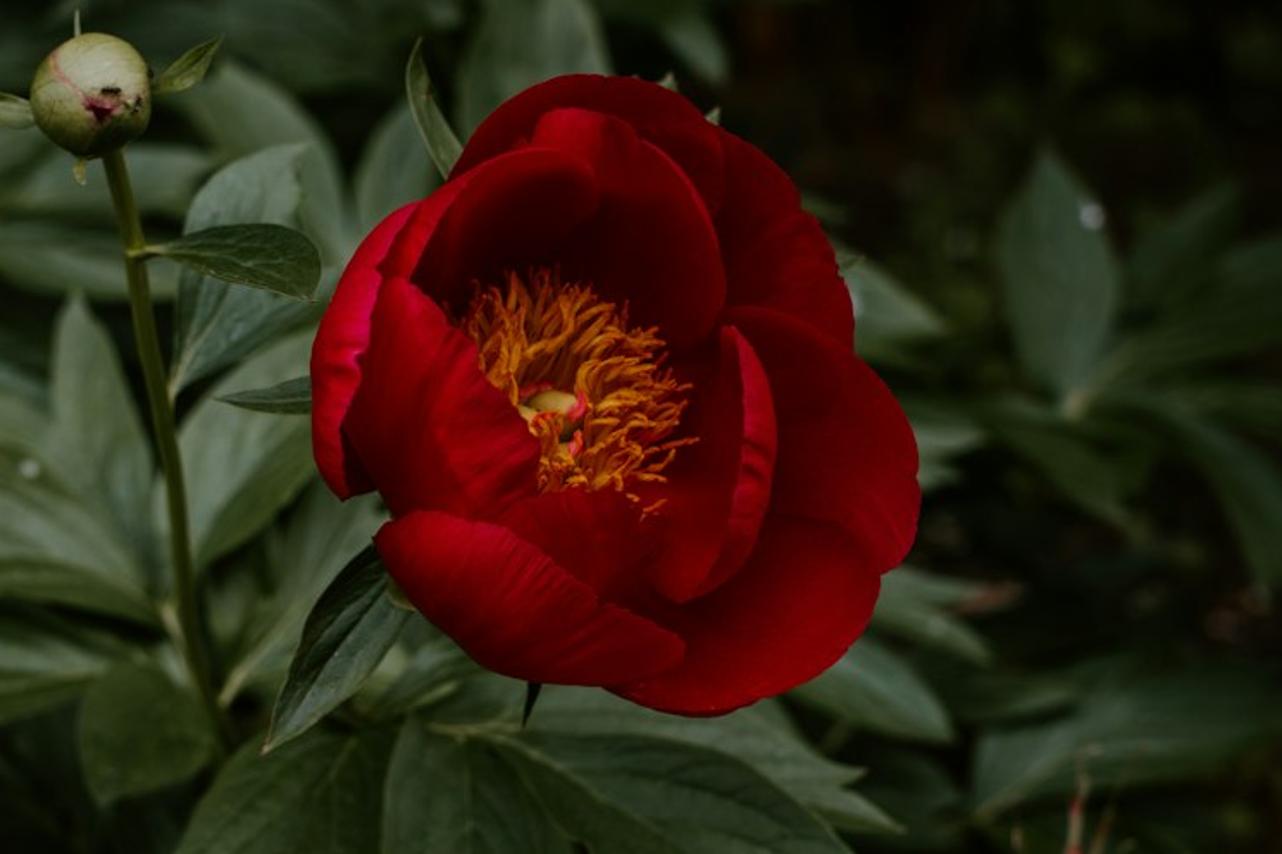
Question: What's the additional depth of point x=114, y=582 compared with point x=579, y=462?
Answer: about 12.8 centimeters

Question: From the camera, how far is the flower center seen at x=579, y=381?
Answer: about 62.3 centimeters

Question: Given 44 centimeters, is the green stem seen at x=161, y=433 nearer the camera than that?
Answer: no

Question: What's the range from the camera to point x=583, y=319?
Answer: about 61.9 centimeters

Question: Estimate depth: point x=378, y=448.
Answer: about 57.7 centimeters

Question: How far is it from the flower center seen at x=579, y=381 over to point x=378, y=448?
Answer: about 6.0 centimeters

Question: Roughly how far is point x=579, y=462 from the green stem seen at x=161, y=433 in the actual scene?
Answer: about 8.9 centimeters

